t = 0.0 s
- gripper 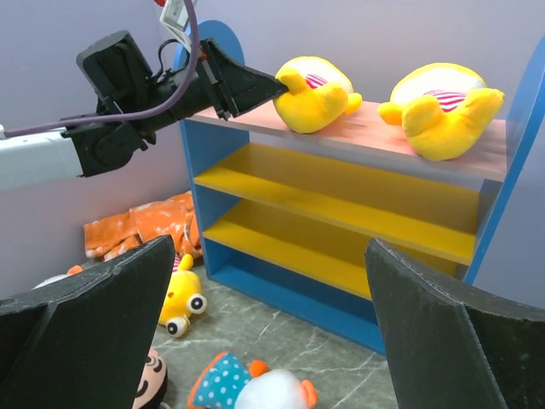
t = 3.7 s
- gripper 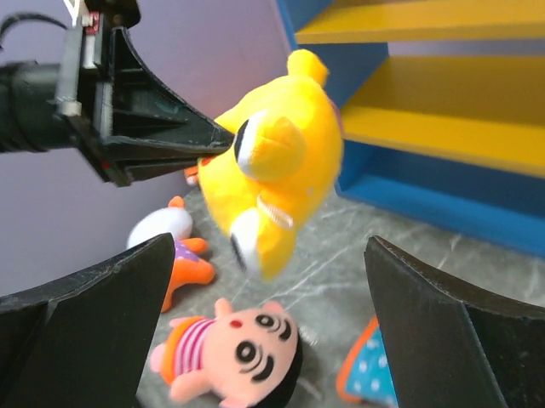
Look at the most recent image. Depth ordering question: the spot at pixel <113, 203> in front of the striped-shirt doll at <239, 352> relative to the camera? no
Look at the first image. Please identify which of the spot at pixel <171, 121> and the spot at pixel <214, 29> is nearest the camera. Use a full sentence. Of the spot at pixel <171, 121> and the spot at pixel <214, 29>, the one in front from the camera's view is the spot at pixel <171, 121>.
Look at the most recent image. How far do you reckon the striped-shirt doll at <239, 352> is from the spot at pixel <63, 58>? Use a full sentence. As the crow flies, the striped-shirt doll at <239, 352> to the spot at pixel <63, 58> is 29.1 cm.
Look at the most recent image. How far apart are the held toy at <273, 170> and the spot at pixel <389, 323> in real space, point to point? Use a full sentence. The held toy at <273, 170> and the spot at pixel <389, 323> sit about 9.6 cm from each other.
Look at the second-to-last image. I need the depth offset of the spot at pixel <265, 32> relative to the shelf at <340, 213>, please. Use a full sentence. From the viewpoint, the spot at pixel <265, 32> is farther than the shelf at <340, 213> by approximately 20.4 cm.
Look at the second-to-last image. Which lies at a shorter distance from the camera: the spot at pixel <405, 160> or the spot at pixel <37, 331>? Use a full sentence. Of the spot at pixel <405, 160> and the spot at pixel <37, 331>, the one in front from the camera's view is the spot at pixel <37, 331>.
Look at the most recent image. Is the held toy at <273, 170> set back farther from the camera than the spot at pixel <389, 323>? yes
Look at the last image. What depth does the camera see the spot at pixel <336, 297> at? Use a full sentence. The spot at pixel <336, 297> lies at roughly 44.3 cm from the camera.
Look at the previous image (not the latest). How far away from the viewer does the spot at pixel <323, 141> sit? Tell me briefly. The spot at pixel <323, 141> sits 46.8 cm from the camera.
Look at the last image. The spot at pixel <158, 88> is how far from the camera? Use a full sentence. Relative to the camera, the spot at pixel <158, 88> sits at a depth of 23.2 cm.
